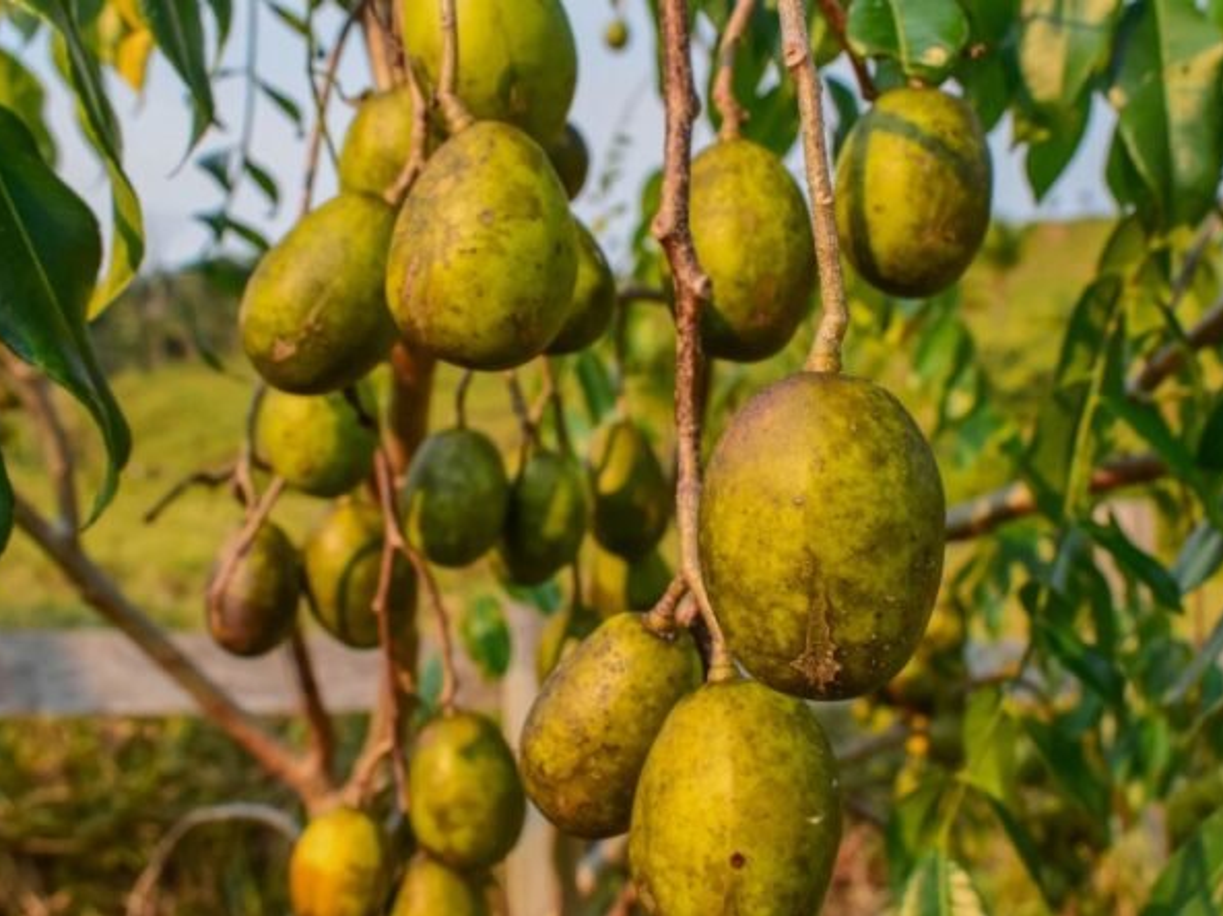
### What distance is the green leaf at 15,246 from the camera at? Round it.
~0.58 metres

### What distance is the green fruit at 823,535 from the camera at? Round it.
~0.48 metres

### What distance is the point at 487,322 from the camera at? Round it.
~0.58 metres

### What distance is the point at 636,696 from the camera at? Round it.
~0.55 metres

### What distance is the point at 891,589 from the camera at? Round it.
~0.48 metres

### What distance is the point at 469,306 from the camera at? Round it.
~0.57 metres

